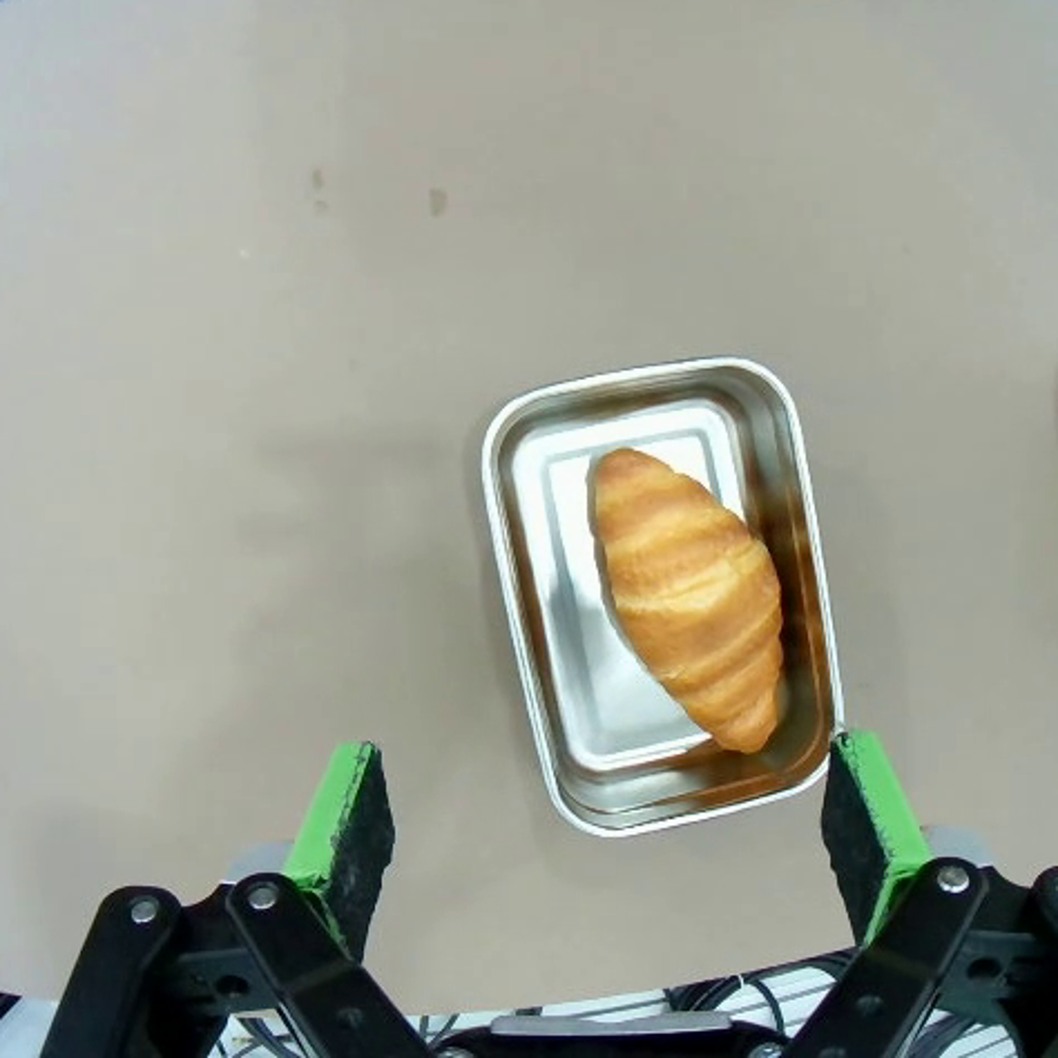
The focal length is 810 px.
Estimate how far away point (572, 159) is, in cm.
35.1
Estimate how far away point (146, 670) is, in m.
0.35
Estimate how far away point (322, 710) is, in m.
0.36
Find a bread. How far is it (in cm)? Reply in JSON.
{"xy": [693, 579], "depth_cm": 32.0}
